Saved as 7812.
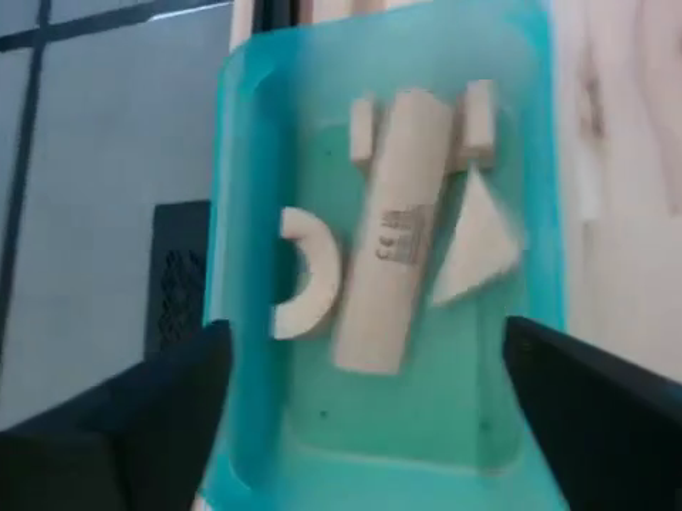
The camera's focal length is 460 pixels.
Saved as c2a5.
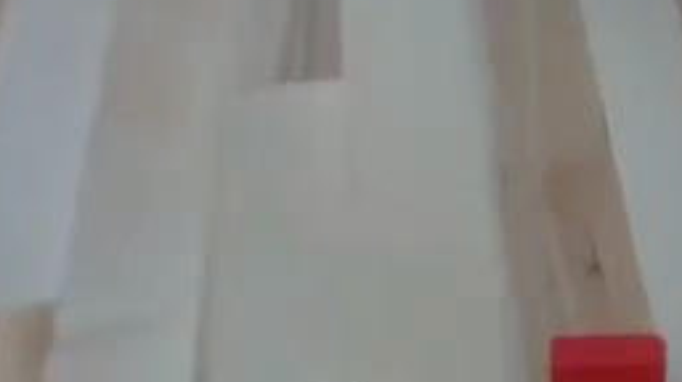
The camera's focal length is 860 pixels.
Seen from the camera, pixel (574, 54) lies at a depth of 0.307 m.
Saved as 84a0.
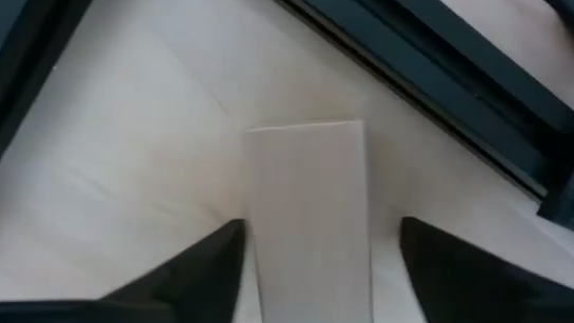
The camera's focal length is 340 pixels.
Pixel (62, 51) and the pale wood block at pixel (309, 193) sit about 0.084 m from each other.
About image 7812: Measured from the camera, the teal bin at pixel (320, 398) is 0.216 m away.
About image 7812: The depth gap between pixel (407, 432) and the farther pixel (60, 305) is 1.169 m.
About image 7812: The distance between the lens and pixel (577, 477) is 0.081 m.
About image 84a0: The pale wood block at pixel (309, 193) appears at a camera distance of 0.090 m.
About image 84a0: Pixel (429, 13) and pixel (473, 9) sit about 0.017 m from each other.
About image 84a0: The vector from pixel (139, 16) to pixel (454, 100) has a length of 0.094 m.
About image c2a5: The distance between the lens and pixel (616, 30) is 0.310 m.
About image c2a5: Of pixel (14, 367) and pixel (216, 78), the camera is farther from pixel (216, 78).
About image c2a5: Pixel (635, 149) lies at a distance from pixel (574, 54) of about 0.049 m.
